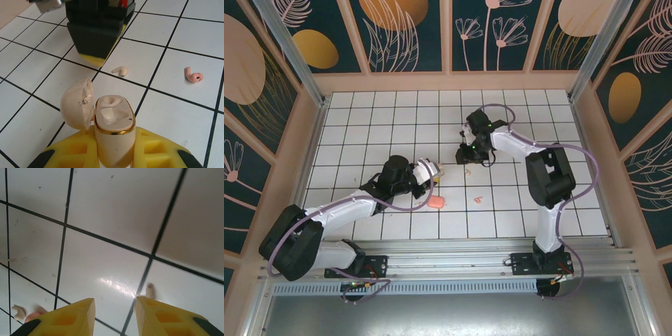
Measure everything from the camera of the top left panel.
Q: Which of these two is further from the camera: the point at (69, 112), the cream earbud at (120, 70)?
A: It's the cream earbud at (120, 70).
Q: Say how far the pink earbud at (193, 75) is from the point at (69, 112). Report lengths in inches.
A: Close to 8.5 in.
Q: Judging from the image, how far is the point at (128, 70) from the cream earbud at (120, 70) (inches)?
A: The distance is about 0.5 in.
